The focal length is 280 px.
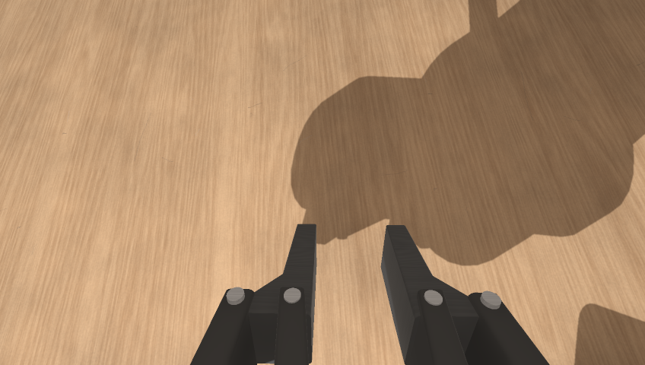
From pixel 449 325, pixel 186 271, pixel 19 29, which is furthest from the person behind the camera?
pixel 19 29

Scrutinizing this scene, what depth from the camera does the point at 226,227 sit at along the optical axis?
0.437ft

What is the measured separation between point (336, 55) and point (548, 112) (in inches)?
4.62

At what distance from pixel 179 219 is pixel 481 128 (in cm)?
15.9

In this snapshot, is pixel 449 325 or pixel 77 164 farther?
pixel 77 164

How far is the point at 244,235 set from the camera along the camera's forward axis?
0.131 metres

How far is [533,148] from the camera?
0.444 ft

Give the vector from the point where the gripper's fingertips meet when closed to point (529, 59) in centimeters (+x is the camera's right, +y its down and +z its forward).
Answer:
(10.4, -9.4, 4.3)

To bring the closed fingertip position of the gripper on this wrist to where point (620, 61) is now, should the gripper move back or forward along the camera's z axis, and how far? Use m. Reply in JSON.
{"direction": "forward", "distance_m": 0.037}

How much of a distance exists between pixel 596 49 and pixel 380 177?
0.470ft

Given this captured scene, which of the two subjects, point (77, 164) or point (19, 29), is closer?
point (77, 164)

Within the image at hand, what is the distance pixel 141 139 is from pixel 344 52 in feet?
0.417

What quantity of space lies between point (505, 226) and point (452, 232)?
0.023m

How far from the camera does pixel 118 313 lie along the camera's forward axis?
4.84 inches

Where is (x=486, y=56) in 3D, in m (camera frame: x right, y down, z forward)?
(0.093, -0.071, 0.157)

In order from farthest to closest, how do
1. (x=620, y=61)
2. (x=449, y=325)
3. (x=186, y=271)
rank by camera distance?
1. (x=620, y=61)
2. (x=186, y=271)
3. (x=449, y=325)

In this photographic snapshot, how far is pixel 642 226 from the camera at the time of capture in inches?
4.67

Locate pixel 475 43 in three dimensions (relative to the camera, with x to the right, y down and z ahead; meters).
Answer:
(0.089, -0.081, 0.161)

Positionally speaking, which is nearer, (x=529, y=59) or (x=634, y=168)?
(x=634, y=168)

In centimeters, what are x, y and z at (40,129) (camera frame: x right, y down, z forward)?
(-16.7, -3.2, 16.4)

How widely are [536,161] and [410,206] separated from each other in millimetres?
65

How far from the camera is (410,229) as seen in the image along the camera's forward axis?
12.6cm

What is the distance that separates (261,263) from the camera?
0.413 ft

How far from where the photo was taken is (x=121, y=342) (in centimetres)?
11.9

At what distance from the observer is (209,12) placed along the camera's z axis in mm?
189

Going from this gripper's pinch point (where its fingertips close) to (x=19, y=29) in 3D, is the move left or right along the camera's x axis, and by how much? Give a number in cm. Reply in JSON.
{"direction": "left", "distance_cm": 22.7}

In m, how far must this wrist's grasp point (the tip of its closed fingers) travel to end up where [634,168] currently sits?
0.138
